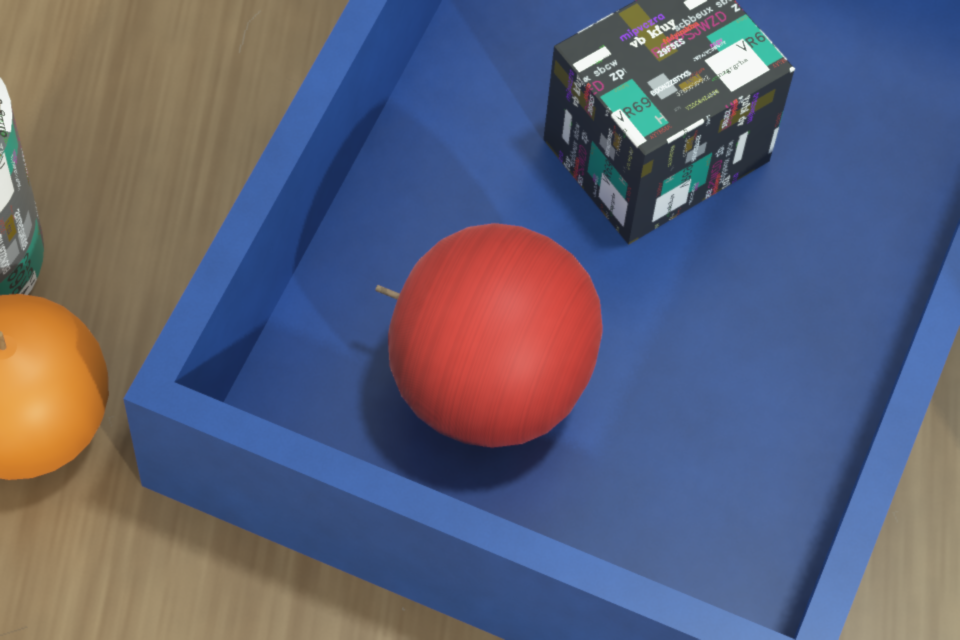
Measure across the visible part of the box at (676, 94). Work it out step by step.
Physical span ≈ 10.0 cm
Opposite edges: (562, 162), (768, 40)
Apparent span = √((768 - 562)² + (162 - 40)²) = 239 px
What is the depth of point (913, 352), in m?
0.867
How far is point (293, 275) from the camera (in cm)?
95.5
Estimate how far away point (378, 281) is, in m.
0.955
